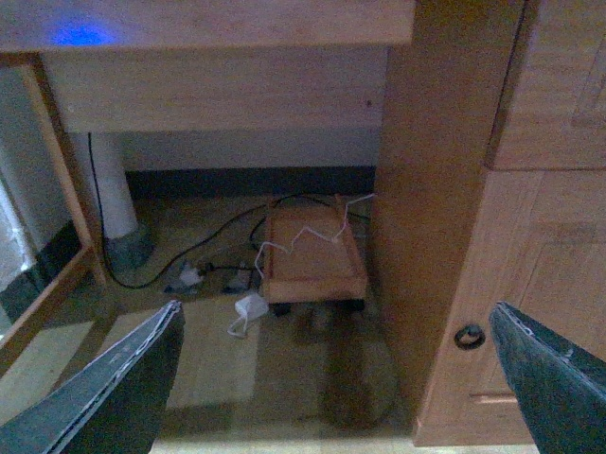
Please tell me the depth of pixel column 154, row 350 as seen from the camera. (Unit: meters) 0.084 meters.
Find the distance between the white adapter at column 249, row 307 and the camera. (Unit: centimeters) 88.1 centimeters.
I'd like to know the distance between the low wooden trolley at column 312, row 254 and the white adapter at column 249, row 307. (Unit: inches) 9.1 inches.
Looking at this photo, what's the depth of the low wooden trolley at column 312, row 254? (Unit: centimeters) 101.3 centimeters.
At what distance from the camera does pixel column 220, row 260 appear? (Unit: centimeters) 107.0 centimeters.
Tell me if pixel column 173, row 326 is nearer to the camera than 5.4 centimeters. No.
